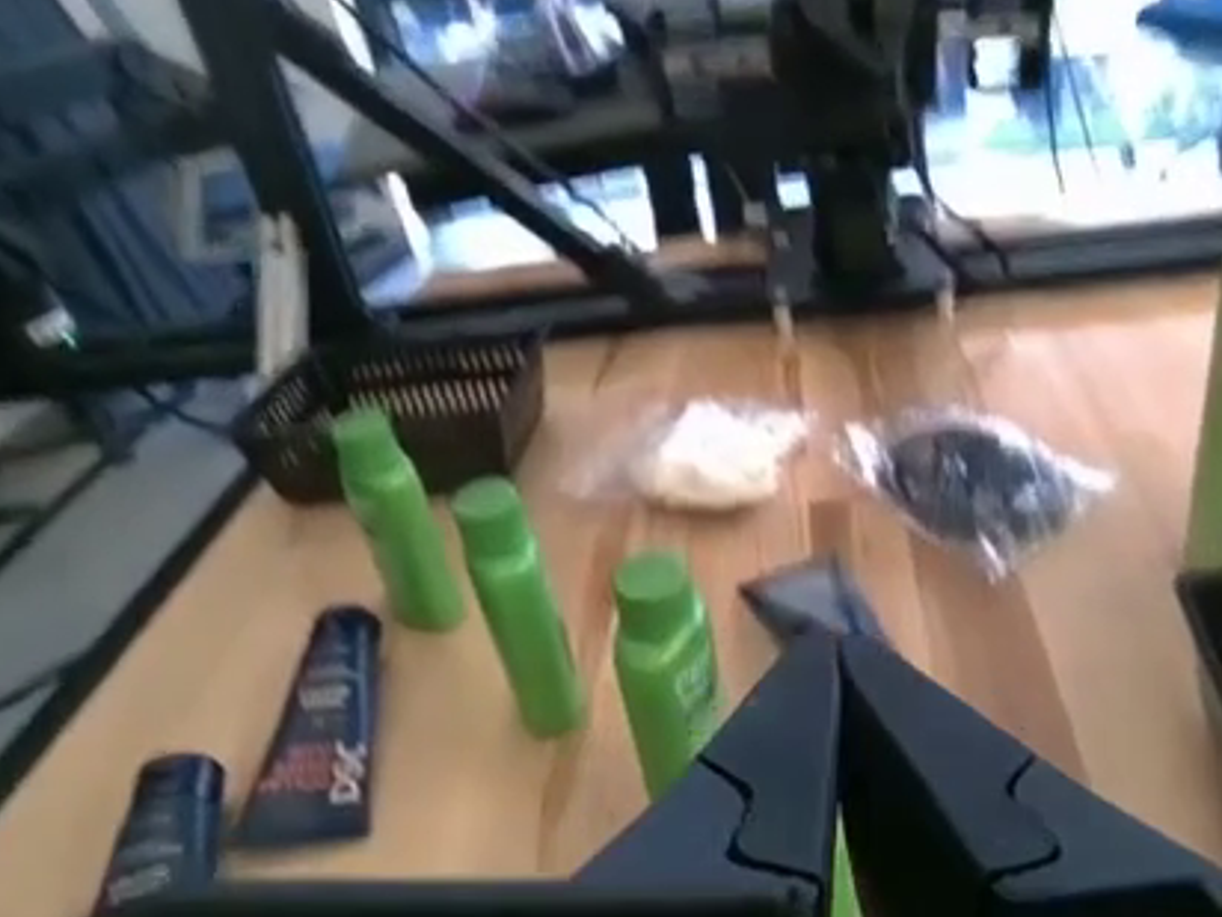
I need the width of the green bottle @ (487, 505). I need it in inches. Round it. Return JSON.
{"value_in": 1}

